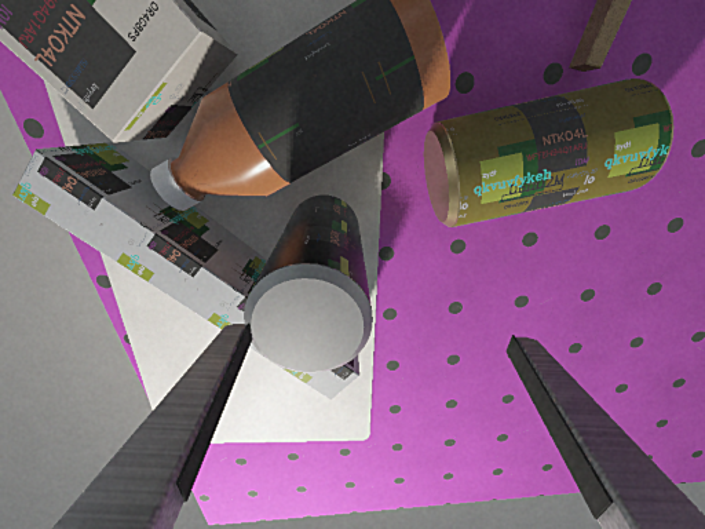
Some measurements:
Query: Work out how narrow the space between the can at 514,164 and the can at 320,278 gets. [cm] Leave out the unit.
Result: 5.5
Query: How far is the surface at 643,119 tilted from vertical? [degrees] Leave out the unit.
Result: 65
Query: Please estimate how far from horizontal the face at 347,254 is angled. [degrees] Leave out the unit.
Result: 90
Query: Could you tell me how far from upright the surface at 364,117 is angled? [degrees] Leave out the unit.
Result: 53
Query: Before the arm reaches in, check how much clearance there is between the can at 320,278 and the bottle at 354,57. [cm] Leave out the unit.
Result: 1.8
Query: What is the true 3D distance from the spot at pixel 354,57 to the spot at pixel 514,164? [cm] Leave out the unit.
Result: 9.9
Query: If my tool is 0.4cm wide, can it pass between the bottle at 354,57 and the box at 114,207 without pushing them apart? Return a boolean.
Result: True
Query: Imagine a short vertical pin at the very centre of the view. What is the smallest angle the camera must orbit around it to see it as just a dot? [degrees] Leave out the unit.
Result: 24
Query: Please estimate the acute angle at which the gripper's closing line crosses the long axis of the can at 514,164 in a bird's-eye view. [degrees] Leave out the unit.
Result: 14
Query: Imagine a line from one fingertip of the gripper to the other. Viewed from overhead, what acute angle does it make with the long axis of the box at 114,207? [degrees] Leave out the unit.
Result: 40
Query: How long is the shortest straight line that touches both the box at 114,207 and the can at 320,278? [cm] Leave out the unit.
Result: 2.5
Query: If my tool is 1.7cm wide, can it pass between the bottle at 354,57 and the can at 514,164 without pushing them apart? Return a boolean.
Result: False
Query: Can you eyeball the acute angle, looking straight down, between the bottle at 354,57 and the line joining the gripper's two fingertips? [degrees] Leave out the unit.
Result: 30
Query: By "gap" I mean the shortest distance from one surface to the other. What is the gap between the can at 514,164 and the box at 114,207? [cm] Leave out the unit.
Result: 11.6
